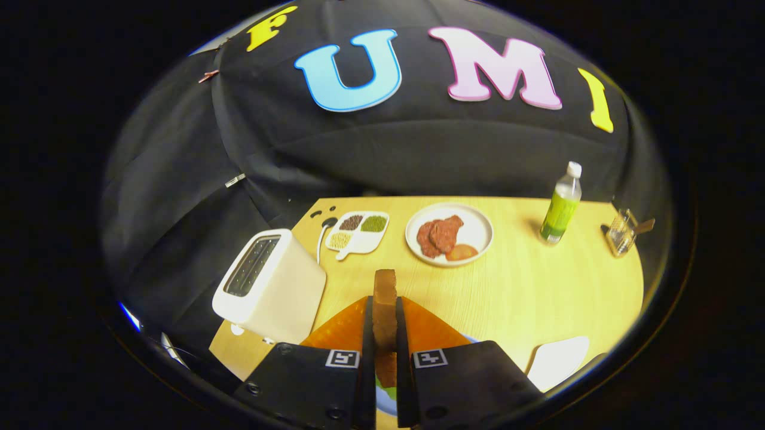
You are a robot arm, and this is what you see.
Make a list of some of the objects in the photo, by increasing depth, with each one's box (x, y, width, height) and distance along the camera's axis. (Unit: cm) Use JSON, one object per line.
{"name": "white toaster", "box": [212, 229, 114, 115], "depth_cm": 24.1}
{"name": "red meat piece", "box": [417, 221, 24, 37], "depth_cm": 41.4}
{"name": "red meat piece", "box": [429, 215, 35, 38], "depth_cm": 42.4}
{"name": "white plate", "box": [405, 202, 88, 65], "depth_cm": 43.8}
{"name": "white divided tray", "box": [325, 211, 65, 49], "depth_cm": 47.9}

